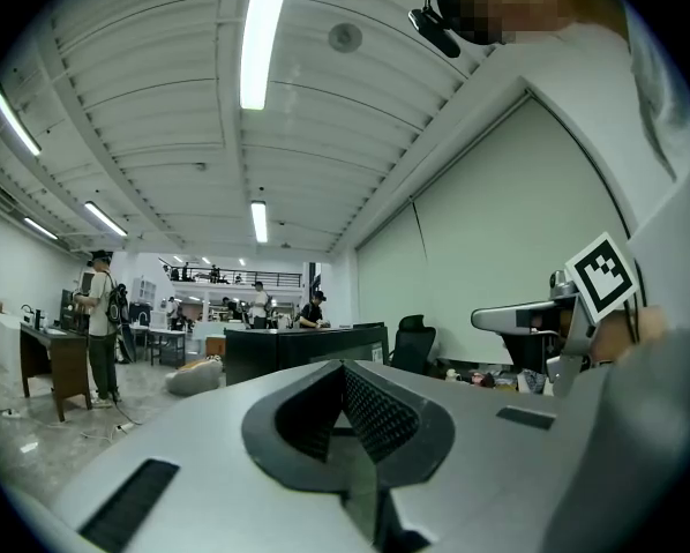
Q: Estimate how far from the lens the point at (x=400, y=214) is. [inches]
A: about 91.0 in
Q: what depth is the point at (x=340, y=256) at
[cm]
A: about 394.0 cm
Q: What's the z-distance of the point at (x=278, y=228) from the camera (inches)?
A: about 125.2 in
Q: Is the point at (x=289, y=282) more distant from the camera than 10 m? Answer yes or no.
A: no
